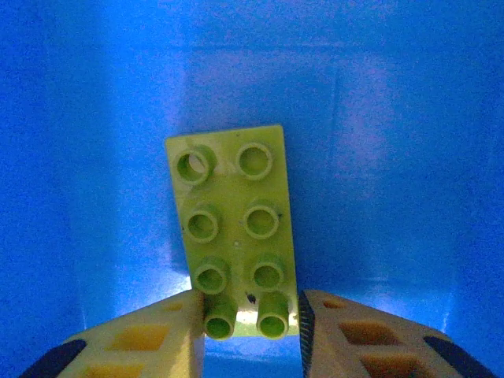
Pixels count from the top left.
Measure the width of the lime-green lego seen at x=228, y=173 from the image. 2.9 centimeters.
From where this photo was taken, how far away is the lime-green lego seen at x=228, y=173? 7.7 centimeters.
